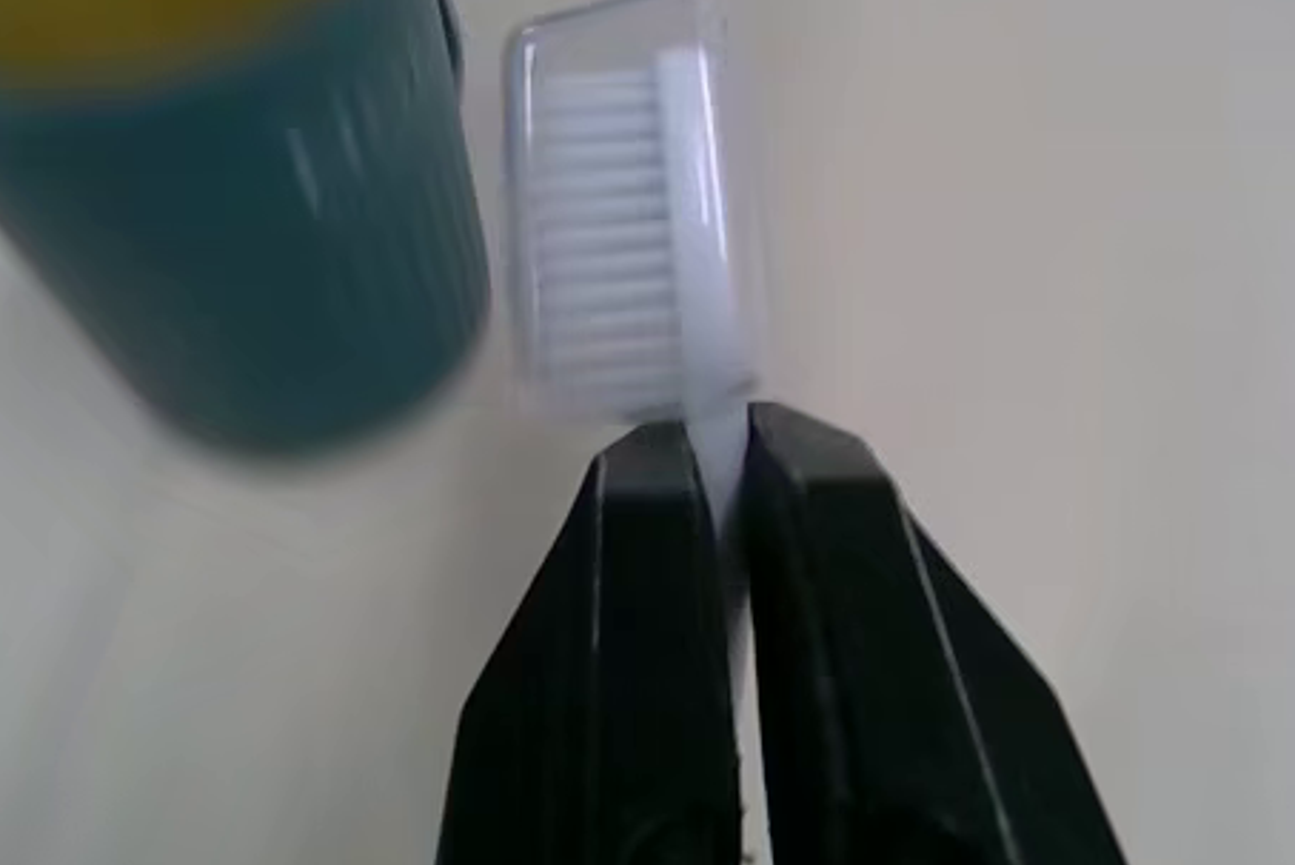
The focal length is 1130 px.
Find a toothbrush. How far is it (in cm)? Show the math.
Location: (628, 218)
Edges: (514, 284), (735, 258)
Size in pixels = √((735 − 514)² + (284 − 258)²) = 223 px
Real size ≈ 2.0 cm
Depth = focal length × real size ÷ size in pixels = 1130 × 2.0 ÷ 223 = 10.1 cm
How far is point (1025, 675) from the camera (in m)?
0.066
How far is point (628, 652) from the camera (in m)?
0.065
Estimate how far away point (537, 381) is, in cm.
9.9
